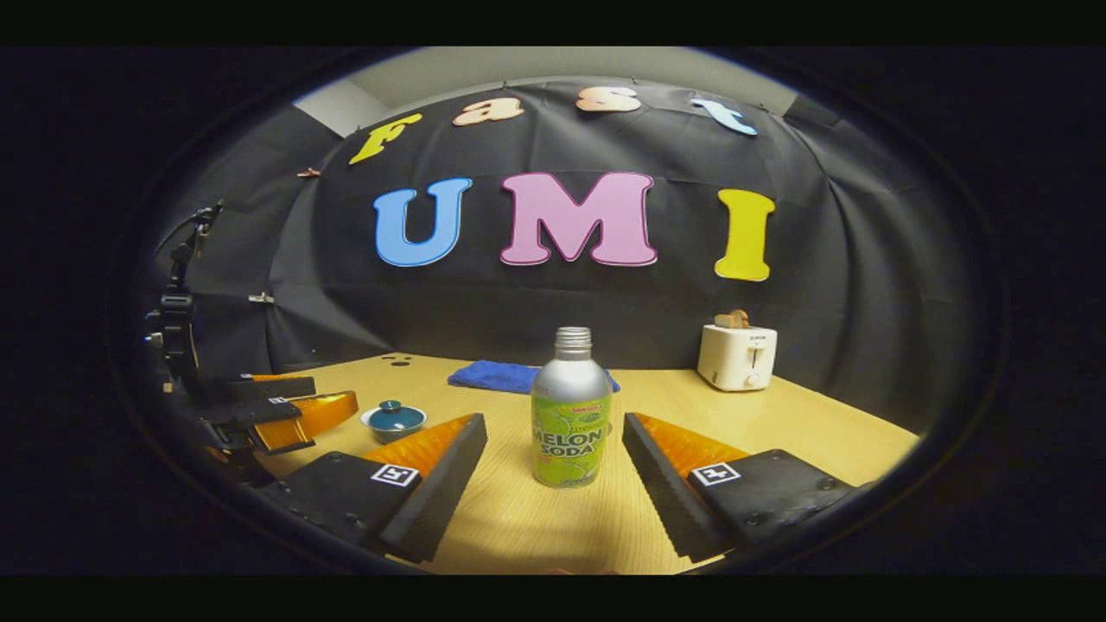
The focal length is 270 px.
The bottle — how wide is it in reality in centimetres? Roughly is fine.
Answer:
6
